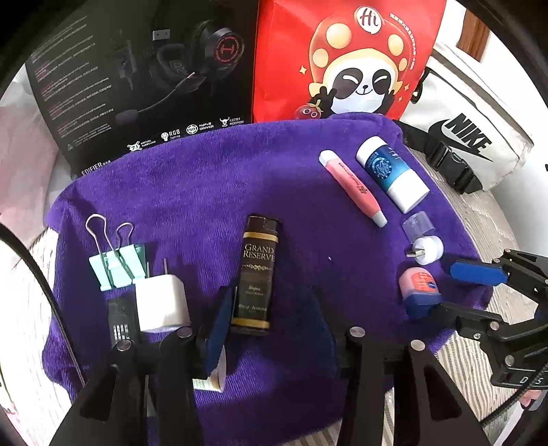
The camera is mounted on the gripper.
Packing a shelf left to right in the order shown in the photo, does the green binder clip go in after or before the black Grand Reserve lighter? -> before
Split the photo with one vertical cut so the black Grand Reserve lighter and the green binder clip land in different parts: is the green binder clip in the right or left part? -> left
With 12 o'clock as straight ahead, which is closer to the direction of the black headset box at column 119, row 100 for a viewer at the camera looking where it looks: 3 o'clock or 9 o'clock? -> 9 o'clock
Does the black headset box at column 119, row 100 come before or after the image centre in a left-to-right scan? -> before
